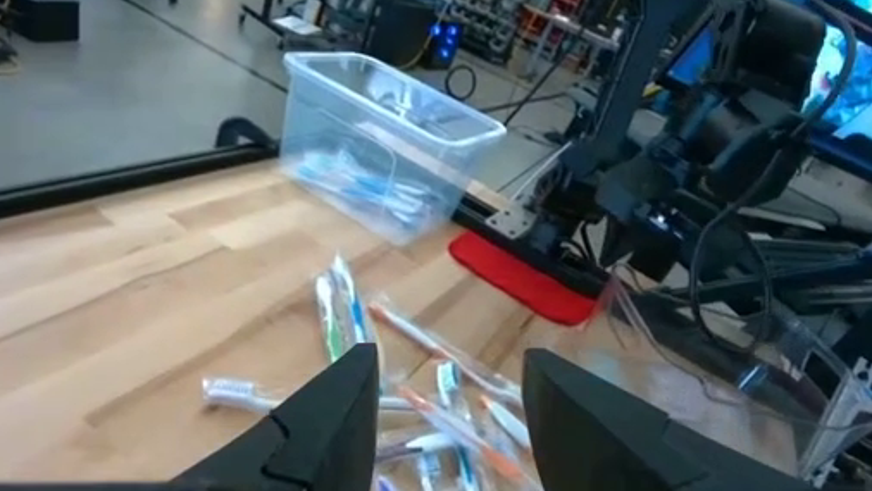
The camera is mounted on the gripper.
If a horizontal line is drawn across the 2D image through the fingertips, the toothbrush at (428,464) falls below it.
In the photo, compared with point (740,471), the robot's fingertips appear higher.
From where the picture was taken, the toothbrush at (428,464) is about 41.0cm away.
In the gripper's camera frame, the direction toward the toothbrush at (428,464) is down.
